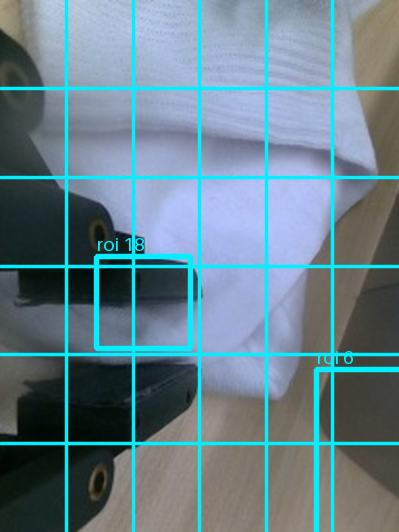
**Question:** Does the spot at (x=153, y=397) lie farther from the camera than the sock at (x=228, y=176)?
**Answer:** no

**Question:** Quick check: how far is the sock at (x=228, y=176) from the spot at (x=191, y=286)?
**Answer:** approx. 43 millimetres

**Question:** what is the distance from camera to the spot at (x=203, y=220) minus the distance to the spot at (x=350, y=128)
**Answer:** approx. -45 millimetres

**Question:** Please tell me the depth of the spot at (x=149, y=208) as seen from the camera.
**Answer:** approx. 100 millimetres

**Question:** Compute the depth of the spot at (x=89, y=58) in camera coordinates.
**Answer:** approx. 99 millimetres

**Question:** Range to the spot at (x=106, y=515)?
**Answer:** approx. 100 millimetres

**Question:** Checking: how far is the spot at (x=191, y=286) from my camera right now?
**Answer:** approx. 91 millimetres

